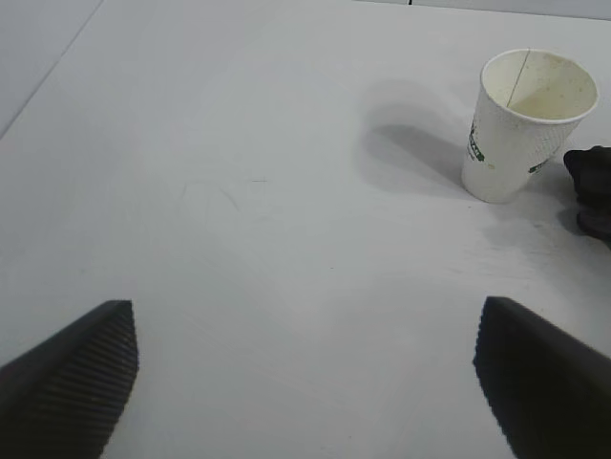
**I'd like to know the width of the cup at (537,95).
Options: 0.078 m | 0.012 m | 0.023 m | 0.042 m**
0.078 m

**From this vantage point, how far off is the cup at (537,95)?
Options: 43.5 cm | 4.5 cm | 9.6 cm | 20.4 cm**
43.5 cm

